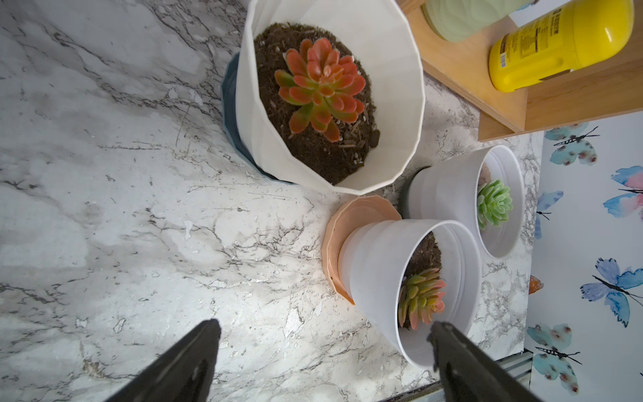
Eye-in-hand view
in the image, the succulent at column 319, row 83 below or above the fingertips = above
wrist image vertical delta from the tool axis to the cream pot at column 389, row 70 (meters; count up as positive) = 0.097
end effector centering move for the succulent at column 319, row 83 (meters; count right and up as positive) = [-0.003, 0.088]
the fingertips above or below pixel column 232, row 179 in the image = below
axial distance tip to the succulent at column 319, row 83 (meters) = 0.107
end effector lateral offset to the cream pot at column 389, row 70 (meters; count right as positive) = 0.056
